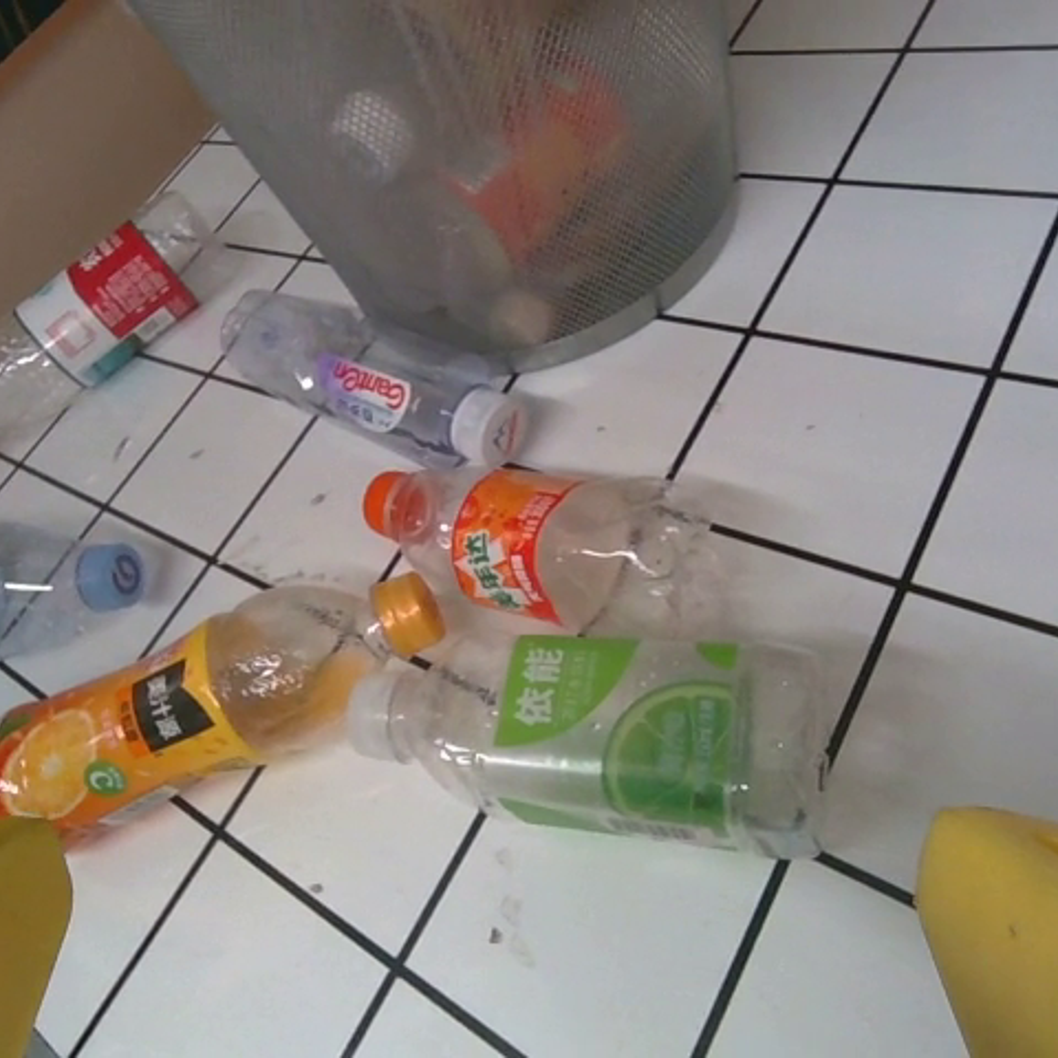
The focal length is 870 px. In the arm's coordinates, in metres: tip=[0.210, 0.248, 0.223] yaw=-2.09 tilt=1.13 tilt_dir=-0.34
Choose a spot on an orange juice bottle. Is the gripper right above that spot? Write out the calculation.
Orange juice bottle: at (254, 684)
Where the gripper would land: (750, 1054)
Error right in the picture ≈ -0.151 m
Error up in the picture ≈ 0.122 m
Picture right, in the arm's axes = (cos(yaw), sin(yaw)) = (cos(-2.09), sin(-2.09)) = (-0.496, -0.868)
Picture up, in the arm's axes = (-sin(yaw), cos(yaw)) = (0.868, -0.496)
Move = error right × picture right + error up × picture up = -0.151 × (-0.496, -0.868) + 0.122 × (0.868, -0.496) = (0.181, 0.071) m
Target = tip + move = (0.210, 0.248) + (0.181, 0.071) = (0.391, 0.319) m
Length of the move = √(0.181² + 0.071²) = 0.194 m
Lined up (within 0.02 m)? 0.194 ≥ 0.02, so no
